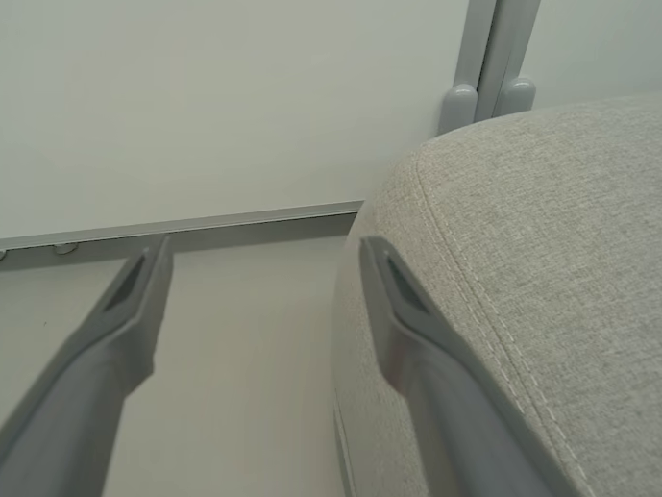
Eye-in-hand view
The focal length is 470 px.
- How much distance separates the camera from the point at [429, 388]?
- 7.9 cm.
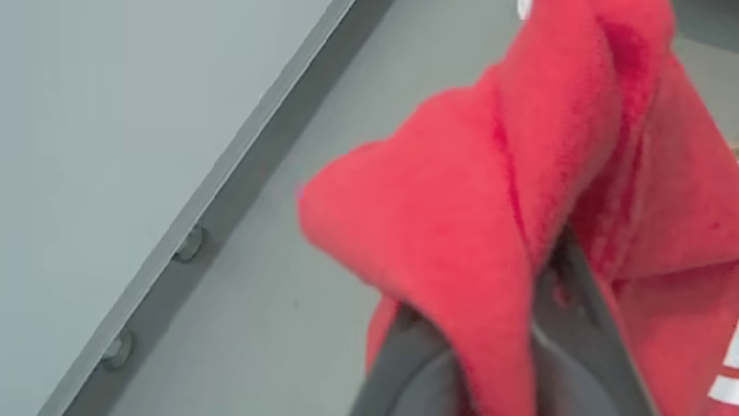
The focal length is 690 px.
- How much distance separates the camera from the red cloth at [540, 167]?
- 8.7 cm.
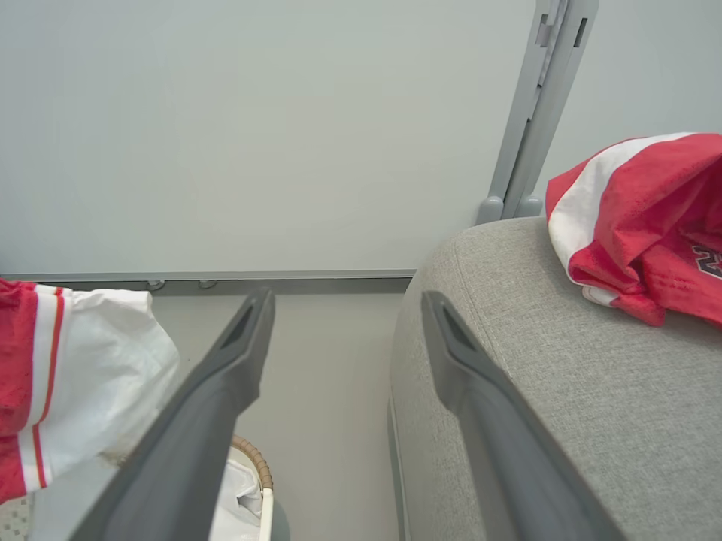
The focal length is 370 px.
- How much distance separates the camera from the seat at [605, 405]?
- 21.7 cm.
